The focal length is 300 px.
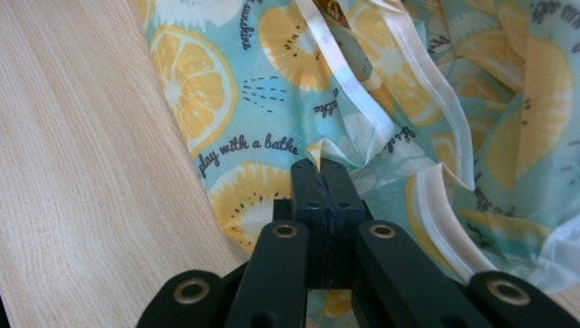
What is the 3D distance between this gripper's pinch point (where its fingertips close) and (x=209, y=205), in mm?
43

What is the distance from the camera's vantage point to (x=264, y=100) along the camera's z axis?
12.5 cm

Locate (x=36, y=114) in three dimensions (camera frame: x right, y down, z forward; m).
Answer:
(-0.130, -0.025, 0.151)

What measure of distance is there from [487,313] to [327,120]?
8.7 cm

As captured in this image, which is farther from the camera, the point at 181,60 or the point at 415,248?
the point at 181,60

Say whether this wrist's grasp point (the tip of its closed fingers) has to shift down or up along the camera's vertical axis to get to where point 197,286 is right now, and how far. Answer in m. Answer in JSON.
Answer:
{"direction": "down", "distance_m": 0.017}

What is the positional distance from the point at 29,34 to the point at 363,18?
0.188 m

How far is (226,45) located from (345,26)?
2.24 inches

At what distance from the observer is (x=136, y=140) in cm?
14.3

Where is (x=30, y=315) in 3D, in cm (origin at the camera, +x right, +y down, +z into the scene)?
(-10.2, 6.0, 11.6)

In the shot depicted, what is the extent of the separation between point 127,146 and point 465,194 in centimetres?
14.5

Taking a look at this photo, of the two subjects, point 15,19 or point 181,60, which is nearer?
point 181,60

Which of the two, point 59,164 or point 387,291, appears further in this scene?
point 59,164

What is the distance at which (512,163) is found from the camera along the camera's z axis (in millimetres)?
93

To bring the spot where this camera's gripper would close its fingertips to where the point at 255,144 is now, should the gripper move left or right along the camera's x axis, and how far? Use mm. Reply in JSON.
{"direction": "left", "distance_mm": 22}

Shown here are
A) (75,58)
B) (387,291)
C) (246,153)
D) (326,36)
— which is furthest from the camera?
(75,58)

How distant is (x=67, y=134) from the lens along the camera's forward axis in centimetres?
14.6

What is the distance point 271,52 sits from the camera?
0.449ft

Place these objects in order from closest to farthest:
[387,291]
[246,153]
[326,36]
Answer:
[387,291]
[246,153]
[326,36]

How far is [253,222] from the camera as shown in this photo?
0.102 metres

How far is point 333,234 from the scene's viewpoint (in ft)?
0.261

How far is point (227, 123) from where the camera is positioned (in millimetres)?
121

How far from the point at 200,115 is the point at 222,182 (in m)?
0.032

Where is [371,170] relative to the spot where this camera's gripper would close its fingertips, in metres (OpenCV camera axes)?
(0.024, -0.004, 0.005)

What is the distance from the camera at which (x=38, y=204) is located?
13.3 cm

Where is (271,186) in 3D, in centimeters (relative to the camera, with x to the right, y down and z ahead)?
(-0.7, 0.8, 10.8)

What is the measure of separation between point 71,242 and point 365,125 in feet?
0.434
